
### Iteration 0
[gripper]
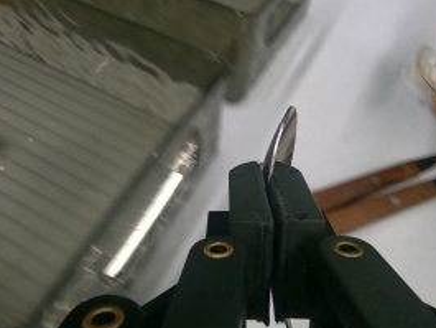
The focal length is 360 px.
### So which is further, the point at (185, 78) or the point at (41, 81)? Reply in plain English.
The point at (41, 81) lies farther out.

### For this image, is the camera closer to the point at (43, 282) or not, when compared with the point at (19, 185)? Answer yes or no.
Yes.

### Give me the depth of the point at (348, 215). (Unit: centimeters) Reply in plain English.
The point at (348, 215) sits about 21.7 centimetres away.

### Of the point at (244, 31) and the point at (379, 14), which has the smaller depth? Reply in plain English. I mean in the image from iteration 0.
The point at (244, 31) is in front.


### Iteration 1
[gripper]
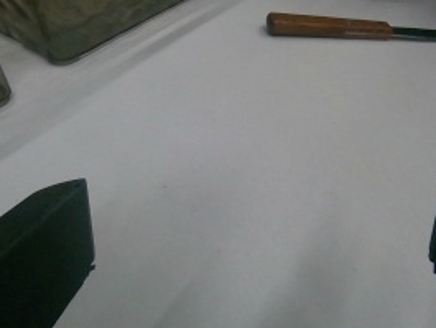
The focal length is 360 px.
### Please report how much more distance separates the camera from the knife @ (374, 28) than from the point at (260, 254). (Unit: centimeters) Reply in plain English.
11.9 centimetres farther.

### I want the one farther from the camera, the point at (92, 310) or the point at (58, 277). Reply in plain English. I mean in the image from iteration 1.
The point at (92, 310), by depth.

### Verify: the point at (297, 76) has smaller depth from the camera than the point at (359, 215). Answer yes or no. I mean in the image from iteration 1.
No.

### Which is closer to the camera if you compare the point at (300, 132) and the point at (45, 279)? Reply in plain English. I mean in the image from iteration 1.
The nearer one is the point at (45, 279).

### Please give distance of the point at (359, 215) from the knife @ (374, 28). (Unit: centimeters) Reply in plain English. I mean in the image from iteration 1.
They're about 16.9 centimetres apart.

